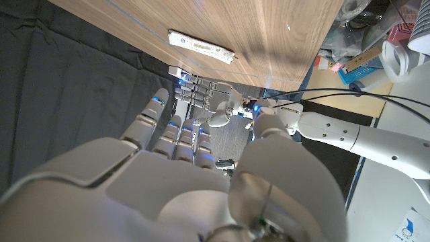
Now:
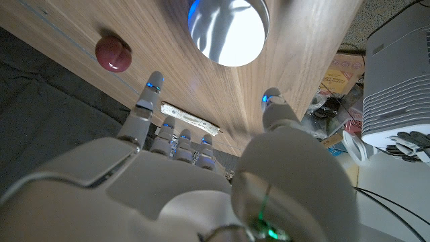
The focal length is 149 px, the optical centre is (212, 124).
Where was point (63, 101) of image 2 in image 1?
[72, 48]
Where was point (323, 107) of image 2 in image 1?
[364, 12]
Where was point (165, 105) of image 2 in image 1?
[173, 33]
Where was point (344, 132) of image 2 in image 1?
[385, 43]
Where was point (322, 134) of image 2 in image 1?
[355, 49]
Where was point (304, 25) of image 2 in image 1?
out of view
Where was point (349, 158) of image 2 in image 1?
[382, 75]
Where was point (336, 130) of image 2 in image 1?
[375, 41]
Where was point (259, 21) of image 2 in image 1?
out of view
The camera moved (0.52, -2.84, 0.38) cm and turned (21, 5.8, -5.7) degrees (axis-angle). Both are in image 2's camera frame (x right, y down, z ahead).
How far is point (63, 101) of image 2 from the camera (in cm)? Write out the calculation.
Match in image 1: (72, 48)
Lens distortion: small, but non-square pixels can throw off triangulation
Depth ≈ 59.7 cm
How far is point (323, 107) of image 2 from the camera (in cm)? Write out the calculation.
Match in image 1: (364, 12)
Lens distortion: small, but non-square pixels can throw off triangulation
Depth ≈ 89.1 cm
